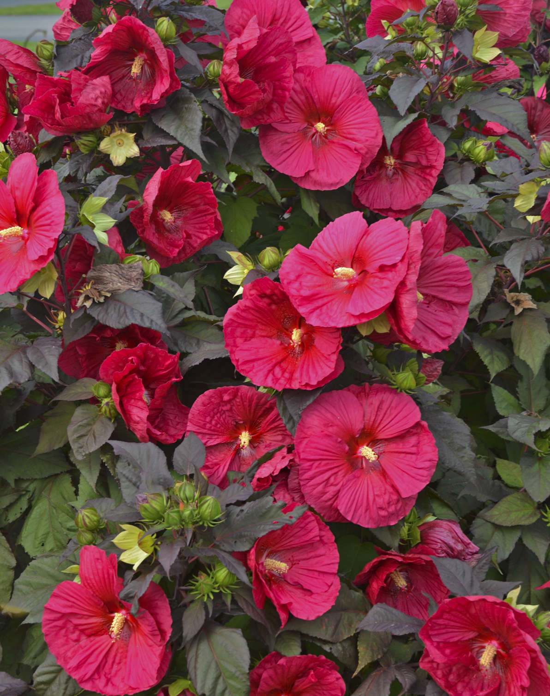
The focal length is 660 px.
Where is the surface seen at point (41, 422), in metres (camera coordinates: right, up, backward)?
(-0.47, -0.15, -1.35)

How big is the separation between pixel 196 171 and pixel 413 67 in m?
0.55

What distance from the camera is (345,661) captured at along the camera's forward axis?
3.41 feet

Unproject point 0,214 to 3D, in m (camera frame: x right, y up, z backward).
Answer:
(-0.47, 0.23, -1.12)

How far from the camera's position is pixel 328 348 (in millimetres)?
1021

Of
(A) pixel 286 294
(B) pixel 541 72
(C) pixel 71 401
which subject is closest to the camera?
(A) pixel 286 294

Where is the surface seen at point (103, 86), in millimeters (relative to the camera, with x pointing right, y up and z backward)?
(-319, 485, -1230)

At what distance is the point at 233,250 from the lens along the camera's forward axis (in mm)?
1458

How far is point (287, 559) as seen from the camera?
1068mm

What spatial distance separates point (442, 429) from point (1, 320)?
0.95 m

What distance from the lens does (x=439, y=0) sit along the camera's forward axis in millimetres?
1307

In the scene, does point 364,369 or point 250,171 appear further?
point 250,171

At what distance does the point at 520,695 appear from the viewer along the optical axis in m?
0.92

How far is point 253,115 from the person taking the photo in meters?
1.33

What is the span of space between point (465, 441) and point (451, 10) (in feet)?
2.72

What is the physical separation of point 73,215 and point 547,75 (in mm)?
1526

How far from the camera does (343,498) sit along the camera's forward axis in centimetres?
104

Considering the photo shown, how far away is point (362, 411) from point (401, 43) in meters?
0.82

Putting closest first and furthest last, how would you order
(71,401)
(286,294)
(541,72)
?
(286,294), (71,401), (541,72)

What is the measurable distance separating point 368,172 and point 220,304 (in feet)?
1.52

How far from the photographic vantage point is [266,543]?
3.43ft

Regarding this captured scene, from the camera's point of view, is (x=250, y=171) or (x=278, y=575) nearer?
(x=278, y=575)

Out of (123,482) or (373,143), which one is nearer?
(123,482)
